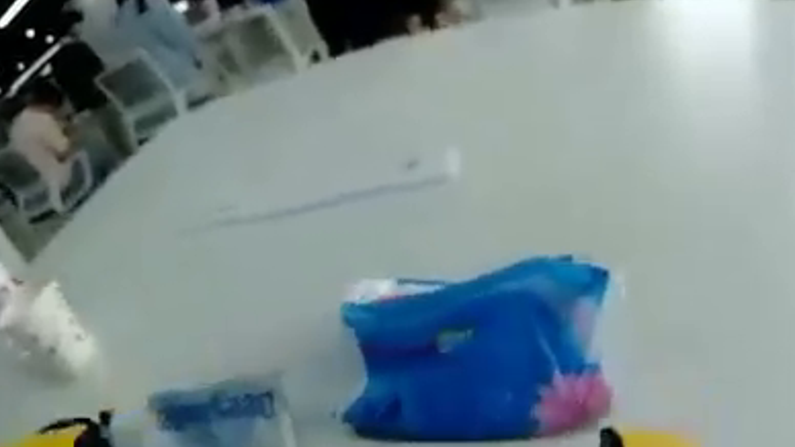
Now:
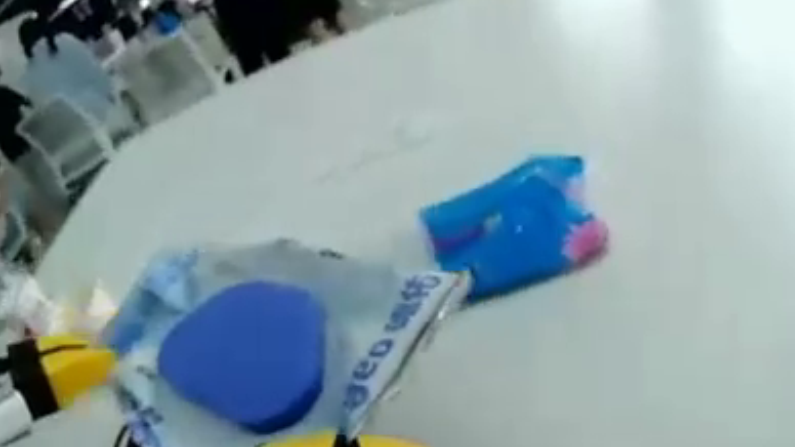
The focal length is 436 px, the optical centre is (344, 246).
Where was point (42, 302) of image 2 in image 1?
[10, 287]
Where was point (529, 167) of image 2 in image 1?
[526, 271]
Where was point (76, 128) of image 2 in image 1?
[155, 88]
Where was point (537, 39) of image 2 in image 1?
[619, 73]
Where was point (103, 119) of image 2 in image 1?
[183, 84]
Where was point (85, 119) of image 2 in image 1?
[163, 82]
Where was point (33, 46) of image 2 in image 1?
[124, 3]
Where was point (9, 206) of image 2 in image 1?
[78, 152]
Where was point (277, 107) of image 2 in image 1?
[318, 108]
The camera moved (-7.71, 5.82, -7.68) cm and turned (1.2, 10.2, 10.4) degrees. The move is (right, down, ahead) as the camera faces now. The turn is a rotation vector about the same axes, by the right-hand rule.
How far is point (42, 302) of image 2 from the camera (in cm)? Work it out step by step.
In image 1: (10, 287)
Lens distortion: too large to triangulate
Depth by eye ≈ 35.5 cm
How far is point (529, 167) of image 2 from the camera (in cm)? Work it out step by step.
In image 1: (526, 271)
Lens distortion: too large to triangulate
Depth by eye ≈ 27.7 cm
